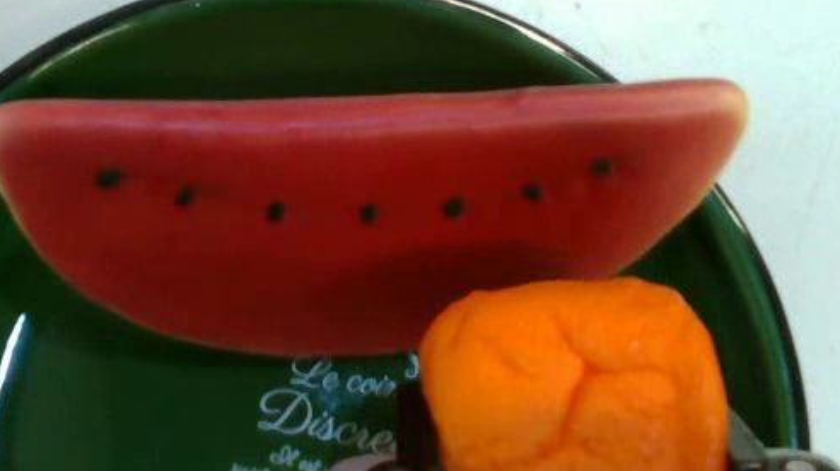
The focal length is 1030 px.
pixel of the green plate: (24, 429)
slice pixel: (347, 215)
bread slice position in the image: not in view
